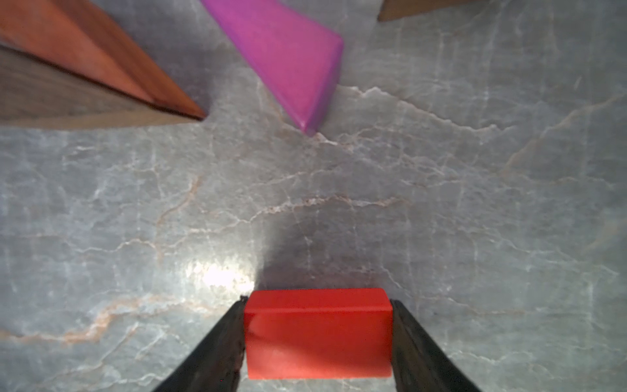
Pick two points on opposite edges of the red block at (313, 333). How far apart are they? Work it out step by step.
True size ≈ 5.8 cm
Edge pixels: (245, 335), (391, 332)
Size in the image = sqrt((391 - 245)^2 + (335 - 332)^2) = 146 px
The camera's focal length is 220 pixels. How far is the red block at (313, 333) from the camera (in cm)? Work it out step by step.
Distance from the camera = focal length * true size / size in the image = 220 * 5.8 / 146 = 8.7 cm
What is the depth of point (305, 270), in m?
0.100
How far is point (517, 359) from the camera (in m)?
0.102
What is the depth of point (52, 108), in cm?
6.6
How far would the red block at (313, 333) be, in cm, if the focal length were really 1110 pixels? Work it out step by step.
Distance from the camera = focal length * true size / size in the image = 1110 * 5.8 / 146 = 44.1 cm
